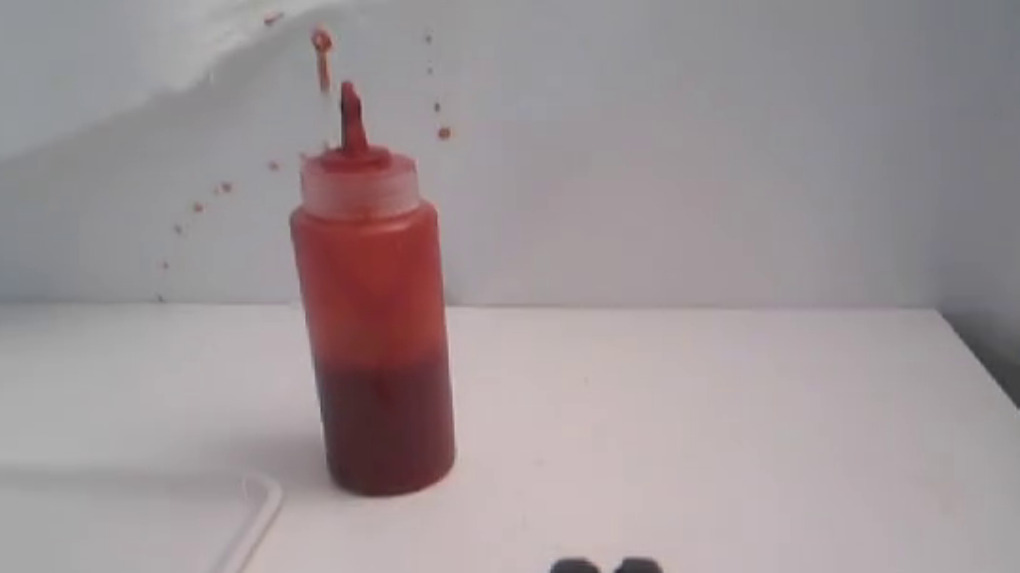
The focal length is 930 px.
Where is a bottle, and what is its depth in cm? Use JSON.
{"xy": [372, 338], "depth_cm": 46.2}
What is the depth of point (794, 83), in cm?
65.4
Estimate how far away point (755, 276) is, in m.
0.730
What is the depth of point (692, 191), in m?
0.698
